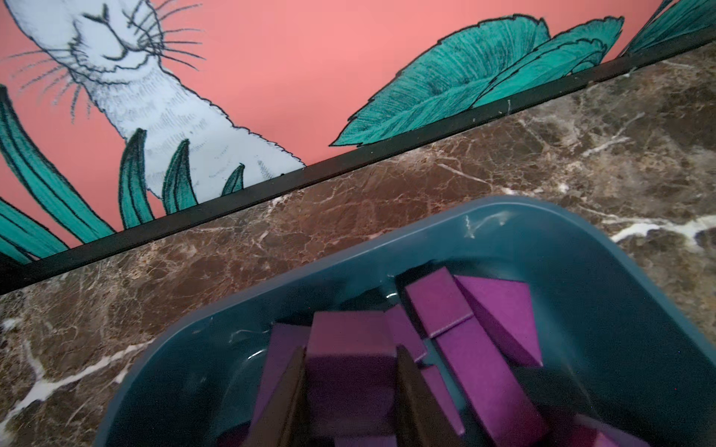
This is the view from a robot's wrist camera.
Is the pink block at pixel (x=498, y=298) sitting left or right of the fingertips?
Right.
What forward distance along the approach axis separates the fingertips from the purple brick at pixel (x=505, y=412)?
1.2 centimeters.
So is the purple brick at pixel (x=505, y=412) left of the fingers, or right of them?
Right.
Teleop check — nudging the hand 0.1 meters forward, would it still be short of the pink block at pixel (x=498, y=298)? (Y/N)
N.
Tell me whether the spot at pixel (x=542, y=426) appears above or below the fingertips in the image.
Below.
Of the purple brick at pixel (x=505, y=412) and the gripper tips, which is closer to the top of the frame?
The gripper tips.
